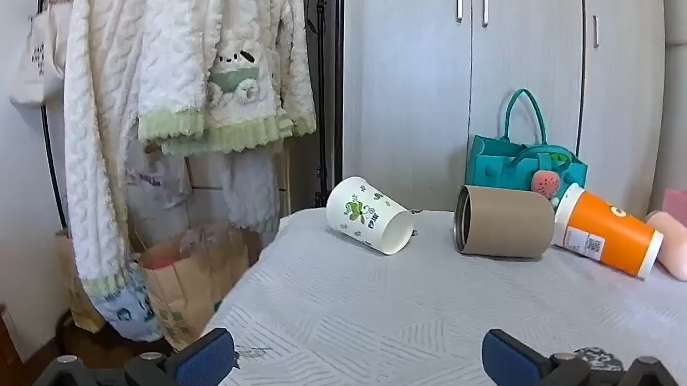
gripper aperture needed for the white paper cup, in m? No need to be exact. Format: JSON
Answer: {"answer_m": 0.06}
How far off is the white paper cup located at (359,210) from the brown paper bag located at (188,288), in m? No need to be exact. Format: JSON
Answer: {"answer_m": 0.70}
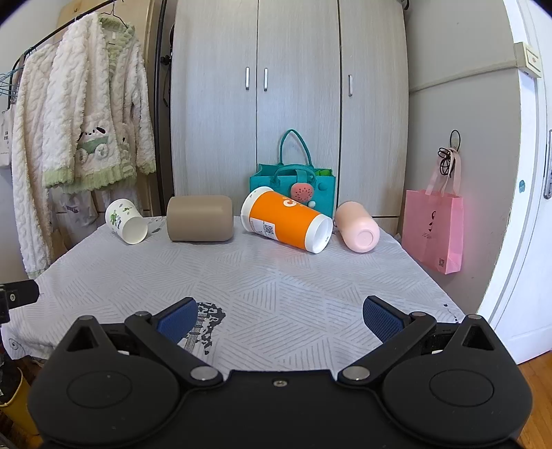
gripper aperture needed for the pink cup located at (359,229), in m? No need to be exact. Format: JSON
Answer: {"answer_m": 0.06}
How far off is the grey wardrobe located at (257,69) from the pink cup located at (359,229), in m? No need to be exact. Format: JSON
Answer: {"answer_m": 0.86}
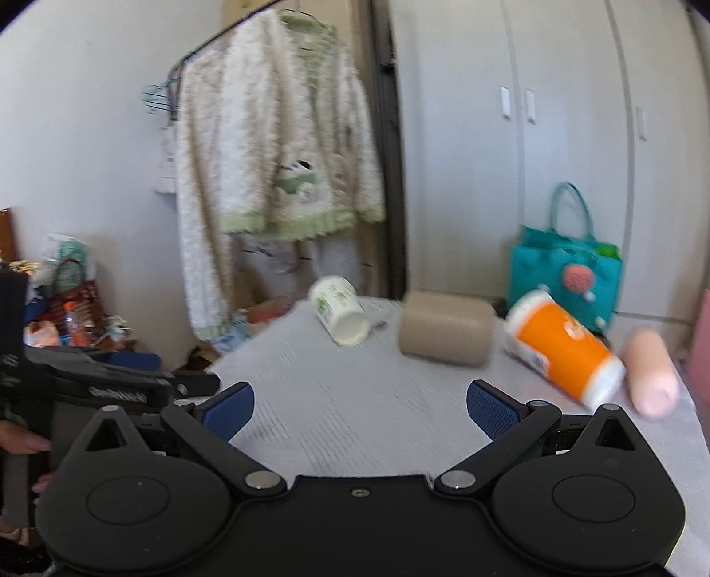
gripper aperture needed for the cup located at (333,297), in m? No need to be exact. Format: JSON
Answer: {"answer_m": 0.05}
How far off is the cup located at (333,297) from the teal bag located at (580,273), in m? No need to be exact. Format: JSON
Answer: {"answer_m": 0.59}
